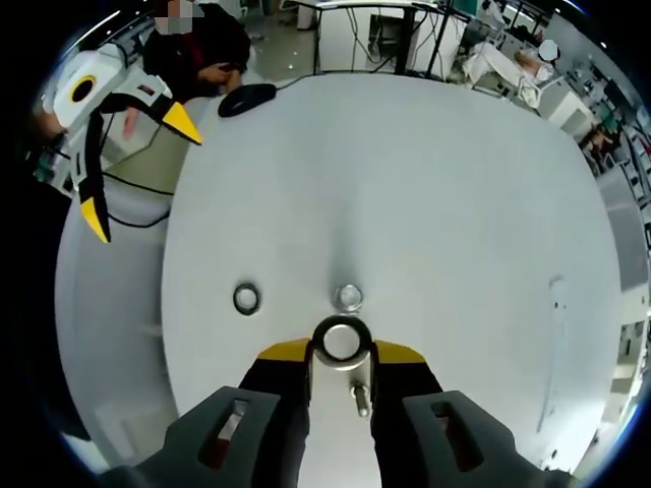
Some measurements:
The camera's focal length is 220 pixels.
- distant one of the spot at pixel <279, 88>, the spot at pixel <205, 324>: spot at pixel <279, 88>
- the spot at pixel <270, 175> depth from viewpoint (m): 0.258
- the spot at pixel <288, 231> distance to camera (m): 0.236
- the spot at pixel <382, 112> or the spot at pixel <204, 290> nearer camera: spot at pixel <204, 290>
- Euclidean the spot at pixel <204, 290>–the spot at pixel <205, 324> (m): 0.041
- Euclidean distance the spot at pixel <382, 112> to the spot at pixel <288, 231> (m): 0.243
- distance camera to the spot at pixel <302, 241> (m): 0.233
